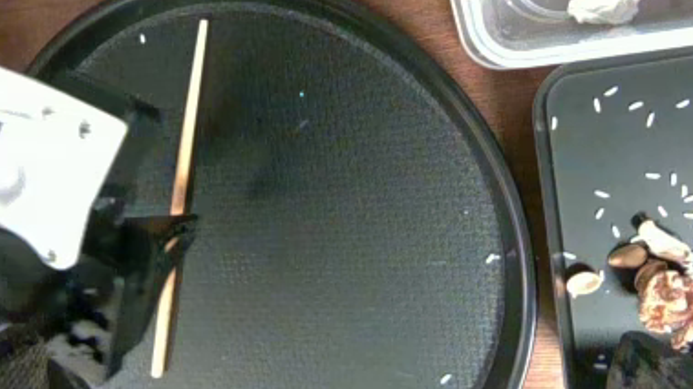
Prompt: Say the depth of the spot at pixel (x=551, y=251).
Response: 32 cm.

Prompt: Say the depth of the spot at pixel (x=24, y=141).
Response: 23 cm.

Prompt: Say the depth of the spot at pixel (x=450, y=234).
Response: 34 cm.

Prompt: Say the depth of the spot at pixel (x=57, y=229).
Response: 23 cm.

